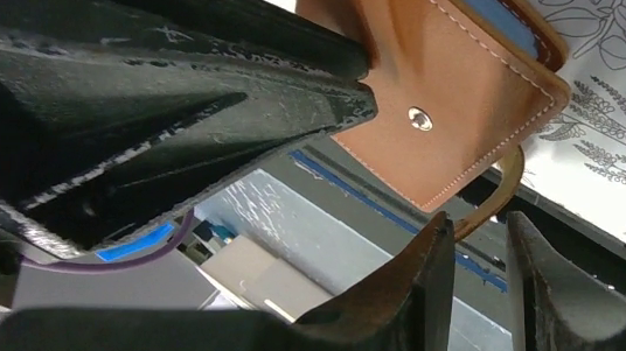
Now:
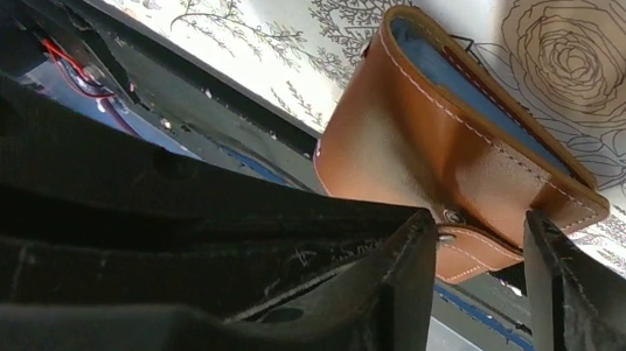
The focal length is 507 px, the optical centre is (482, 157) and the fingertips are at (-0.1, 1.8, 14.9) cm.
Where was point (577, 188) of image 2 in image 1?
[536, 68]
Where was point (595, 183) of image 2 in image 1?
[568, 51]
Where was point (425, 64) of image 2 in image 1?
out of view
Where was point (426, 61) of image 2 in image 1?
out of view
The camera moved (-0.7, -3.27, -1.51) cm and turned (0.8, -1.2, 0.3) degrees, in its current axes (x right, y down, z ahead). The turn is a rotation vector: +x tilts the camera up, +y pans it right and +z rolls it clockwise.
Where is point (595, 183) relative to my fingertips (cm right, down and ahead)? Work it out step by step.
Match in image 1: (568, 51)
Lens distortion: small
Corrected for the turn = (568, 51) rotated by (-0.8, 1.2, -0.3) degrees = (578, 58)
Shift in y = 58 − 183 = -125 px
Pixels from centre = 58 − 157 = -99 px
Depth = (focal length × move down − pixels from centre × move ahead) ÷ shift = (507 × (-3.27) − (-99) × (-1.51)) ÷ (-125) = (-1657.89 − 149.49) ÷ (-125) = -1807.38 ÷ (-125) = 14.5 cm
Right of the camera = (x − centre x) × depth ÷ focal length = (595 − 482) × 14.5 ÷ 507 = 3.2 cm
Down from the camera = (y − centre y) × depth ÷ focal length = (183 − 157) × 14.5 ÷ 507 = 0.7 cm
Offset = (right, down, depth) − fingertips = (3.2, 0.7, 14.5) − (-0.1, 1.8, 14.9) = (3.3, -1.1, -0.4) cm
Would closing now pinch that exact spot? maybe
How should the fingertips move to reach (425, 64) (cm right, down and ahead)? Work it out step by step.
Match in image 1: out of view, so can't triangulate
Estimated depth ≈ 13.0 cm
Right of the camera = (x − centre x) × depth ÷ focal length = (425 − 482) × 13.0 ÷ 507 = -1.5 cm
Down from the camera = (y − centre y) × depth ÷ focal length = (64 − 157) × 13.0 ÷ 507 = -2.4 cm
Offset = (right, down, depth) − fingertips = (-1.5, -2.4, 13.0) − (-0.1, 1.8, 14.9) = (-1.4, -4.2, -1.9) cm
Would closing now pinch that exact spot? no
